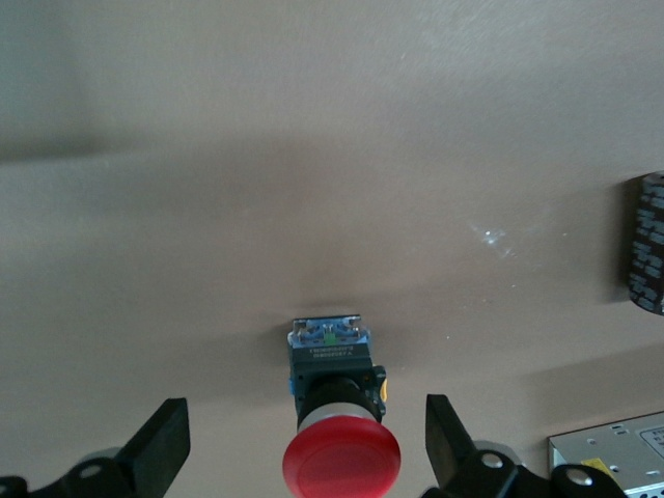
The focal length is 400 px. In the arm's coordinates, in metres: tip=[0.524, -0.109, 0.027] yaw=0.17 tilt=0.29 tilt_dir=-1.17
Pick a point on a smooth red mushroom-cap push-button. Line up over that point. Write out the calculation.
Smooth red mushroom-cap push-button: pixel (340, 467)
Going straight down, the gripper lands at: (310, 405)
Gap right in the picture ≈ 0.010 m
Gap up in the picture ≈ 0.009 m (measured parallel to the ground, though from here the point appears below the landing spot)
Picture right, in the arm's axes = (cos(yaw), sin(yaw)) = (cos(0.17), sin(0.17)) = (0.986, 0.169)
Picture up, in the arm's axes = (-sin(yaw), cos(yaw)) = (-0.169, 0.986)
Move = gap right × picture right + gap up × picture up = 0.010 × (0.986, 0.169) + 0.009 × (-0.169, 0.986) = (0.008, 0.011) m
New position = tip + move = (0.524, -0.109) + (0.008, 0.011) = (0.532, -0.098) m
Length of the move = √(0.008² + 0.011²) = 0.014 m
Lined up to begin with (within 0.02 m)? 0.014 < 0.02, so yes
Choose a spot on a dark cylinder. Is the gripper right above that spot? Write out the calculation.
Dark cylinder: pixel (648, 243)
Going straight down, the gripper lands at: (310, 405)
Gap right in the picture ≈ 0.155 m
Gap up in the picture ≈ 0.053 m
Picture right, in the arm's axes = (cos(yaw), sin(yaw)) = (cos(0.17), sin(0.17)) = (0.986, 0.169)
Picture up, in the arm's axes = (-sin(yaw), cos(yaw)) = (-0.169, 0.986)
Move = gap right × picture right + gap up × picture up = 0.155 × (0.986, 0.169) + 0.053 × (-0.169, 0.986) = (0.144, 0.078) m
New position = tip + move = (0.524, -0.109) + (0.144, 0.078) = (0.668, -0.031) m
Length of the move = √(0.144² + 0.078²) = 0.164 m
Lined up (within 0.02 m)? 0.164 ≥ 0.02, so no
